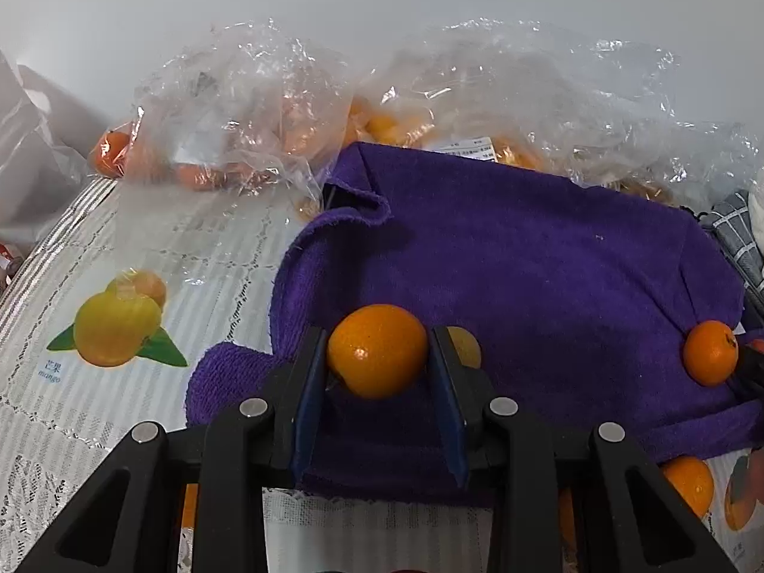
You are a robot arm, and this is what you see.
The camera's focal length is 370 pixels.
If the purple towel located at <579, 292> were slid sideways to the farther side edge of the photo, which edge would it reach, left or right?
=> Left.
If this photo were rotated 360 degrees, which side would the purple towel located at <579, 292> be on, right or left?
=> Right.
